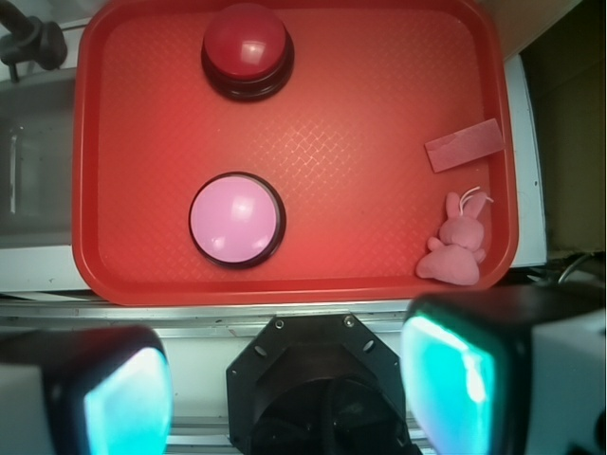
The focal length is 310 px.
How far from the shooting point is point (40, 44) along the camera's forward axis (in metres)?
0.27

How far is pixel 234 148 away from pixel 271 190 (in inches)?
2.14

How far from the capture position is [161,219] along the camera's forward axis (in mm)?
281

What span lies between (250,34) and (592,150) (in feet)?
1.03

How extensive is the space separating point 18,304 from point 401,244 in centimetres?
36.4

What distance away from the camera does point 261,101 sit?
28.6 centimetres

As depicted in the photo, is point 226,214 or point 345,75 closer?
point 226,214

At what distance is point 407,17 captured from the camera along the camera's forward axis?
291mm

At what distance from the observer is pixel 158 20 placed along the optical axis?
287mm

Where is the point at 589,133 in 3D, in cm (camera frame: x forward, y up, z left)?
(24.9, 8.9, -27.0)

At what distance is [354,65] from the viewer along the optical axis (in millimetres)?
288

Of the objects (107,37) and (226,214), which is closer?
(226,214)

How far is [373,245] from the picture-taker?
282mm

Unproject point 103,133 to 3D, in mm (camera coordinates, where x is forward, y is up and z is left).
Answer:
(283, 92, 172)

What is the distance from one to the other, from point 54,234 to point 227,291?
0.565ft

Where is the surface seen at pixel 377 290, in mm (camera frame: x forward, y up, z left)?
(269, -50, -77)

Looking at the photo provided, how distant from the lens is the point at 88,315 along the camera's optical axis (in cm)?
27.3

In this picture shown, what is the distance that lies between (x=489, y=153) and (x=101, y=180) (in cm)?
35.6

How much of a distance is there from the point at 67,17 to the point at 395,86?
0.34m

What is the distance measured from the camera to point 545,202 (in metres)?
0.29

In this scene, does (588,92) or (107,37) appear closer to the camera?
(588,92)
